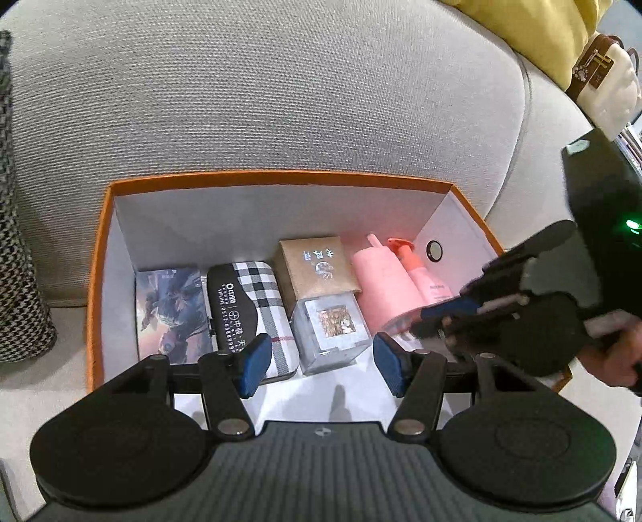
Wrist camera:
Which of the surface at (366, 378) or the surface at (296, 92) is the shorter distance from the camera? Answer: It looks like the surface at (296, 92) is nearer.
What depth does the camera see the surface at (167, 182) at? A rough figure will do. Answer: The depth is 16 centimeters.
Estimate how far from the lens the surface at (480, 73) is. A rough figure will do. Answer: Close to 23 centimeters.
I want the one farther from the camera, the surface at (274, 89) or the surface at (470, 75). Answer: It's the surface at (470, 75).
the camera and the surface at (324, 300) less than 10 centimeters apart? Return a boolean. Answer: False
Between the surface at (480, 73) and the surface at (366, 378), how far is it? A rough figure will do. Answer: It's about 32 centimeters.
